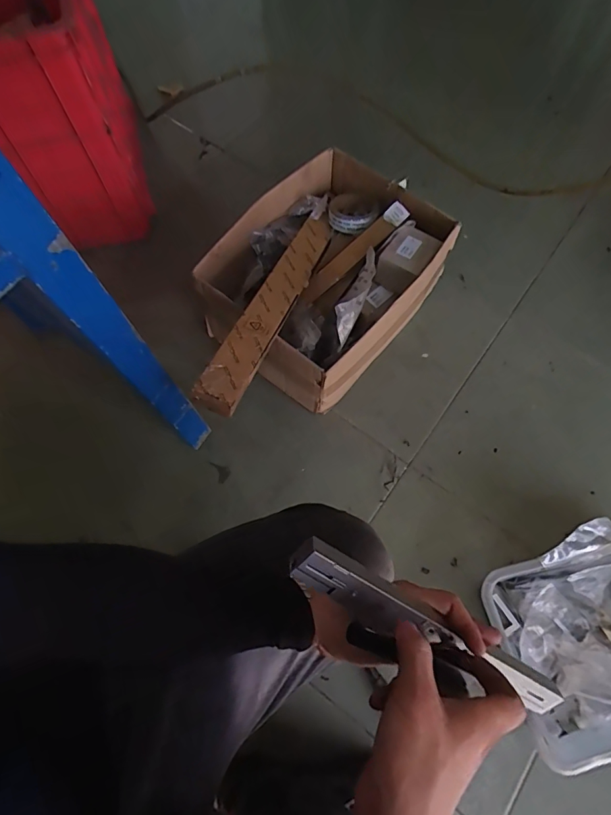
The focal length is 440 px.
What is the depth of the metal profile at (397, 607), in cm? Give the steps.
Endpoints: (293, 554), (551, 709)
Actual size ≈ 26.1 cm
Size in the image = sqrt((551 - 293)^2 + (709 - 554)^2) = 301 px
Distance from the camera = focal length * actual size / size in the image = 440 * 26.1 / 301 = 38.2 cm
